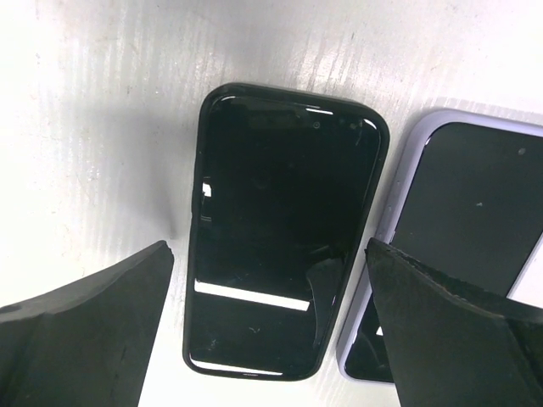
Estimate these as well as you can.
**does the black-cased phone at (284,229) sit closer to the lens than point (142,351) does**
no

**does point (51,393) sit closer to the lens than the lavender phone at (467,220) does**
yes

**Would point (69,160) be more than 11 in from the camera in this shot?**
no

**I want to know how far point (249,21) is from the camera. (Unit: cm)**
roughly 12.2 cm

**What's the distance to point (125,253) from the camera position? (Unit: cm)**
roughly 15.8 cm

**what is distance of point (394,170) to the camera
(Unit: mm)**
roughly 147 mm

